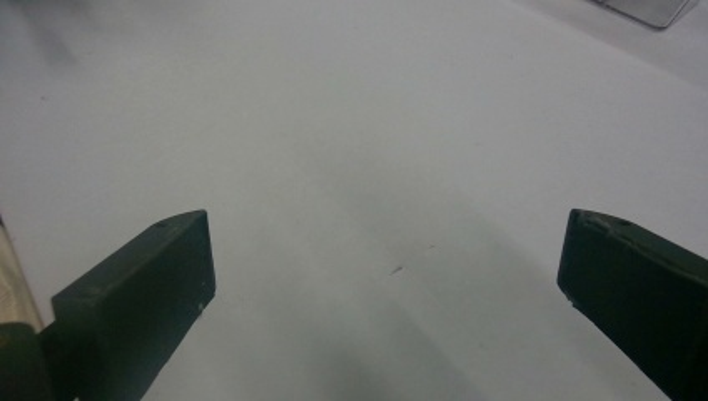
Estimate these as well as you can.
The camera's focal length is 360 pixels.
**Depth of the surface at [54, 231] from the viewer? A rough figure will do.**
~6 in

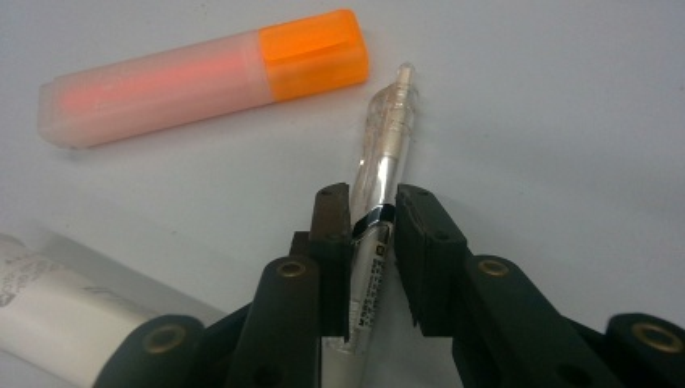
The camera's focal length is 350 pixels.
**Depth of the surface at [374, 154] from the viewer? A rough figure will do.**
~4 in

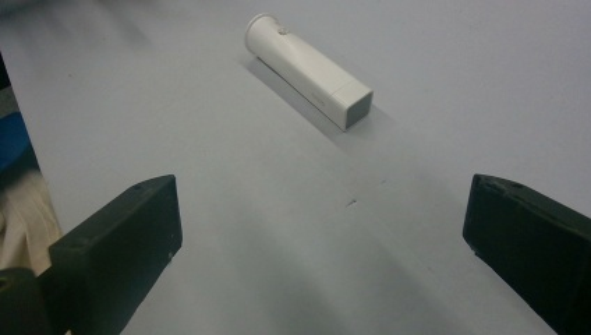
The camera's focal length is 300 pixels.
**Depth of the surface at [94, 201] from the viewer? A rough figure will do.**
~6 in

